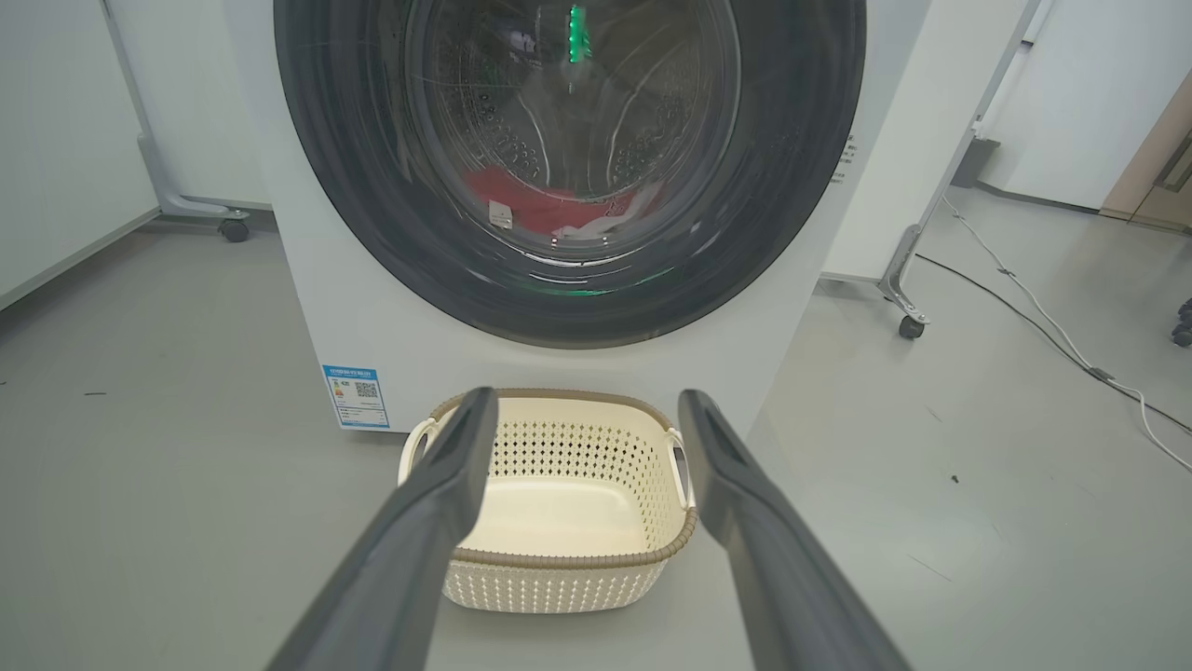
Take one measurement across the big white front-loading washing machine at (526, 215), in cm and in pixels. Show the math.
True span ≈ 50.4 cm
Edges: (276, 215), (842, 215)
Span in pixels = 842 − 276 = 566 px
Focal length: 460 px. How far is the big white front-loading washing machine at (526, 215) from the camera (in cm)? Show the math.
Distance from the camera = focal length × true span ÷ span in pixels = 460 × 50.4 ÷ 566 = 41.0 cm
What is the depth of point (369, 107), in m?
0.341
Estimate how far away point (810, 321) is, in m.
0.984
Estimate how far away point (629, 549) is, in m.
0.497
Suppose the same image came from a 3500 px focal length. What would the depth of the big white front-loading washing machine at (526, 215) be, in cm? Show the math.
Distance from the camera = focal length × true span ÷ span in pixels = 3500 × 50.4 ÷ 566 = 311.7 cm
